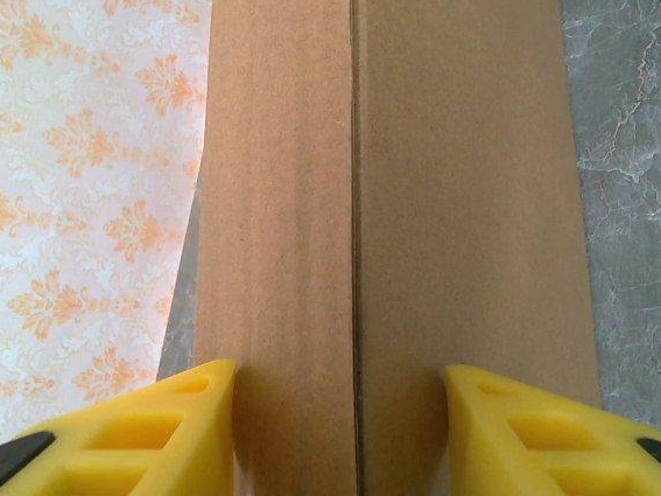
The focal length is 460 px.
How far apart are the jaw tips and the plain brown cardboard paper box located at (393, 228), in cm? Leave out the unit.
3.5
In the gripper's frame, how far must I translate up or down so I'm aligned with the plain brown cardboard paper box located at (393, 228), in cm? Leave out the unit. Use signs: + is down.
-3.4
